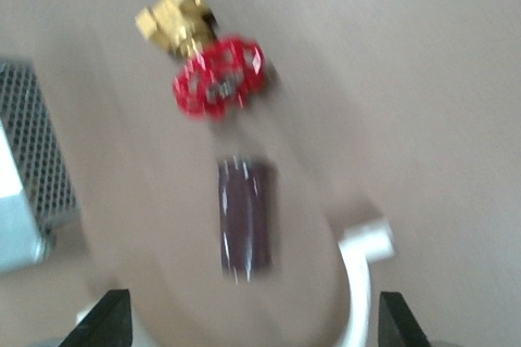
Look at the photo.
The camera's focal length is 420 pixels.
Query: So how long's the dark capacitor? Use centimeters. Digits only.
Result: 6.6
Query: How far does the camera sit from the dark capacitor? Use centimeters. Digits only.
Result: 22.5
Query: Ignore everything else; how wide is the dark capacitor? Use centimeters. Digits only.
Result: 2.8
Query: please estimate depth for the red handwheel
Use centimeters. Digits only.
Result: 20.1
